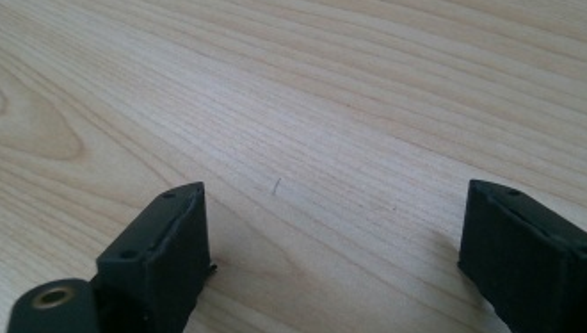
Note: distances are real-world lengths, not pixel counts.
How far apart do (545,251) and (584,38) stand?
13.0cm

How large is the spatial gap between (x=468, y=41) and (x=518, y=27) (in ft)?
0.08

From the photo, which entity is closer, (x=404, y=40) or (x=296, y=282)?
(x=296, y=282)

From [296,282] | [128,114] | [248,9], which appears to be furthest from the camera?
[248,9]

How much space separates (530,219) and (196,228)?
0.217ft

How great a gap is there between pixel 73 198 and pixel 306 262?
7.3 cm

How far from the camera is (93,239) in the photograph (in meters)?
0.11

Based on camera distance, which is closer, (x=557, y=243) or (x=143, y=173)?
(x=557, y=243)

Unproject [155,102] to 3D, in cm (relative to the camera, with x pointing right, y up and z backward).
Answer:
(-4.8, 2.2, -13.6)

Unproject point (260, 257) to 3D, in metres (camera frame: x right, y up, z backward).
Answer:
(-0.009, -0.025, -0.107)

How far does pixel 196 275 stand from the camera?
0.08 meters

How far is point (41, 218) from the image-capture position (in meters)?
0.11

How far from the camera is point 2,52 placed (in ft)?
0.49

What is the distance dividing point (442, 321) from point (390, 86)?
0.263ft

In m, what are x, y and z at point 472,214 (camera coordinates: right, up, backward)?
(0.040, -0.011, -0.085)

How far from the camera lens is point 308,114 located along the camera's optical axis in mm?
132

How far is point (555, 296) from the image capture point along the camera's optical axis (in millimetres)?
61

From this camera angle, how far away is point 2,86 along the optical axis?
141mm

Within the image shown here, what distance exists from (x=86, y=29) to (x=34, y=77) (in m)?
0.03

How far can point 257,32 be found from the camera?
0.504 ft

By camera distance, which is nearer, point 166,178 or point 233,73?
point 166,178

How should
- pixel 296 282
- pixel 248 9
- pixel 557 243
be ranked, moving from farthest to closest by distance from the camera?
1. pixel 248 9
2. pixel 296 282
3. pixel 557 243

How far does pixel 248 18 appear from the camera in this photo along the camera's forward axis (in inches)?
6.23
